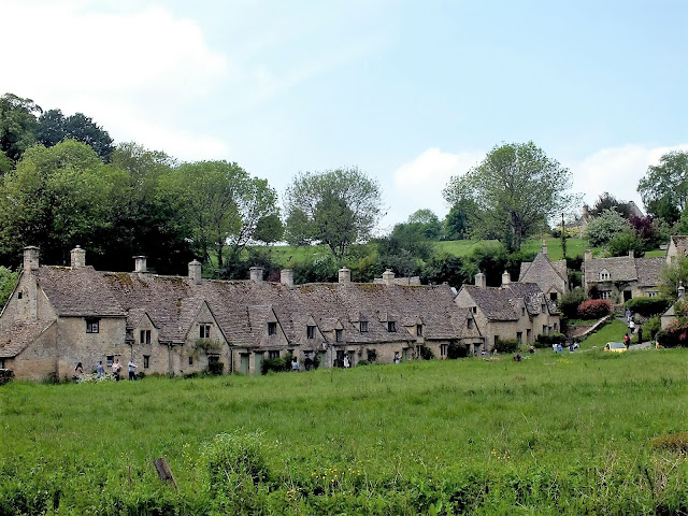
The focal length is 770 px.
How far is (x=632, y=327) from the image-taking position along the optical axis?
76625 millimetres

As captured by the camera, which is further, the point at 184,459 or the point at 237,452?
the point at 184,459

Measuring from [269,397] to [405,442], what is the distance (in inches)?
462

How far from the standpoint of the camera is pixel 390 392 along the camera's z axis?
3772 cm

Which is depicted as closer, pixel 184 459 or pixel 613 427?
pixel 184 459

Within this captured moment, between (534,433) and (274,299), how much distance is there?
137ft

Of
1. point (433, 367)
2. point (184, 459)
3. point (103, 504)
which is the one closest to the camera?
point (103, 504)

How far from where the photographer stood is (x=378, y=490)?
17891 mm

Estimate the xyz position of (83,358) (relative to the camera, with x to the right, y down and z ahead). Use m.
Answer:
(-17.52, 6.76, 51.72)

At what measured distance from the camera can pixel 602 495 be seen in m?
16.9

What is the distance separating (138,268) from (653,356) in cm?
3900

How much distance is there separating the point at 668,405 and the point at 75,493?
23.4m

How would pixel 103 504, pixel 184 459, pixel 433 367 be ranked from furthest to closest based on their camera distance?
pixel 433 367
pixel 184 459
pixel 103 504

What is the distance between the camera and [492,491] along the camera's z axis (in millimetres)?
17453

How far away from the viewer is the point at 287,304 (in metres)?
66.4

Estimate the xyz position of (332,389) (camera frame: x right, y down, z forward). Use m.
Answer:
(-0.58, 6.82, 39.84)

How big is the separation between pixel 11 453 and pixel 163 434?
5641 millimetres

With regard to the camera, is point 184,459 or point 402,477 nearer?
point 402,477

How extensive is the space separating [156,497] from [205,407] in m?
17.0

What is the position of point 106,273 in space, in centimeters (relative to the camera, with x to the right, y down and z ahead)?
(-1784, 117, 5791)

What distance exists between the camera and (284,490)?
1786 centimetres

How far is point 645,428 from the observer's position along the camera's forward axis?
1068 inches

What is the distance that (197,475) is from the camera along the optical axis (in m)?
19.1
